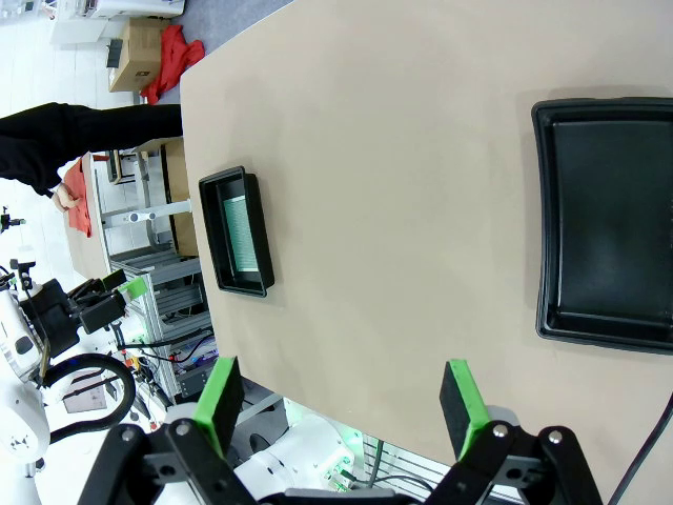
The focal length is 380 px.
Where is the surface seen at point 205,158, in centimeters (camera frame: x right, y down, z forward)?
(-22.7, -18.0, 60.7)

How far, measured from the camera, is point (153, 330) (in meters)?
1.506

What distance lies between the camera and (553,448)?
78 millimetres

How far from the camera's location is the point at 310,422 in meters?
0.765

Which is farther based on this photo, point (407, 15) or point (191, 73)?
point (191, 73)

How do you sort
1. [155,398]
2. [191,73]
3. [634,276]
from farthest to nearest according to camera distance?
[155,398] → [191,73] → [634,276]

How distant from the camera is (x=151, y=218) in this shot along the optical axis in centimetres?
143.7

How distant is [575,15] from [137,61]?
2648 mm

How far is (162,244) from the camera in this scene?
2204mm

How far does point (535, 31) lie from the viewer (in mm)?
242

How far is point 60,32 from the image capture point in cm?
179.4

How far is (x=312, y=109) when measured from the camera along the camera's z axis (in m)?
0.426

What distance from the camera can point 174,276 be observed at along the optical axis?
1.607 m

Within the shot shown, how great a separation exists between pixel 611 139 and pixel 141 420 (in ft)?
8.098

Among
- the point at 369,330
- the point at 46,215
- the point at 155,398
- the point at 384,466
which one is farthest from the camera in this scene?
the point at 46,215

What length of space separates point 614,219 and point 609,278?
4.9cm

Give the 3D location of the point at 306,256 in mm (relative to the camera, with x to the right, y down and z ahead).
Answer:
(-39, -8, 492)

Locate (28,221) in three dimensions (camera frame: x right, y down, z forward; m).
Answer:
(-2.336, -0.309, 2.148)

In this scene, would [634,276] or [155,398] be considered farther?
[155,398]

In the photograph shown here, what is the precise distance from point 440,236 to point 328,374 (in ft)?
0.894

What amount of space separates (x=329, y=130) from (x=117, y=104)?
3.081 m

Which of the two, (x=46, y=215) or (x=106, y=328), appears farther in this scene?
(x=46, y=215)

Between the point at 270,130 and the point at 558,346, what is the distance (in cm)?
43.2
